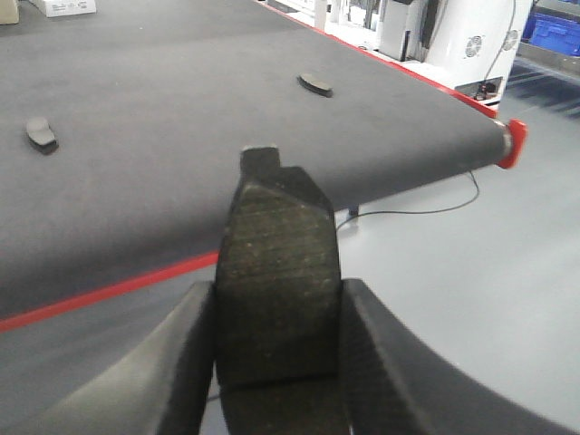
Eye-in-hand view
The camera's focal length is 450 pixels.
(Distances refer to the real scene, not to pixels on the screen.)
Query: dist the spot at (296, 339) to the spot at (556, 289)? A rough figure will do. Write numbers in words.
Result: one hundred eighty-eight centimetres
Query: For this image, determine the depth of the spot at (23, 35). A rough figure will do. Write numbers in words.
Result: one hundred thirteen centimetres
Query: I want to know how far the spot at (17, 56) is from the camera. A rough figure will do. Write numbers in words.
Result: one hundred centimetres
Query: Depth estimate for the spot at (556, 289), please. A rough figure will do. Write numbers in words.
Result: one hundred sixty-six centimetres
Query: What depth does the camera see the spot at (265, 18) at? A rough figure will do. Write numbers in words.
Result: one hundred thirty-nine centimetres
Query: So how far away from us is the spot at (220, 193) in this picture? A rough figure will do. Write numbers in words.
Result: sixty-two centimetres
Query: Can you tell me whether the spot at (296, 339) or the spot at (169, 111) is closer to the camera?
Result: the spot at (296, 339)
